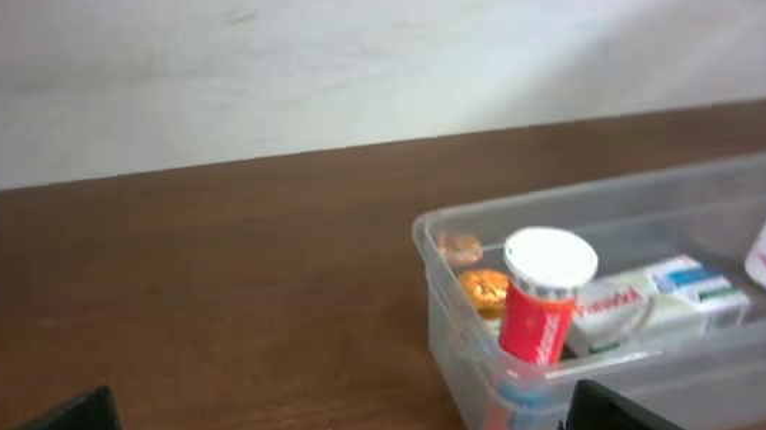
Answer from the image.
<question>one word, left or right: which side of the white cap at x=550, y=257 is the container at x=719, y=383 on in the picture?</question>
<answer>right</answer>
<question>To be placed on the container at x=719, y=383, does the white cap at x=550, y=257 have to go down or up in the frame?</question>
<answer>down</answer>
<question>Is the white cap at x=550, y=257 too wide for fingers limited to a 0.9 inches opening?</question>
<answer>yes</answer>
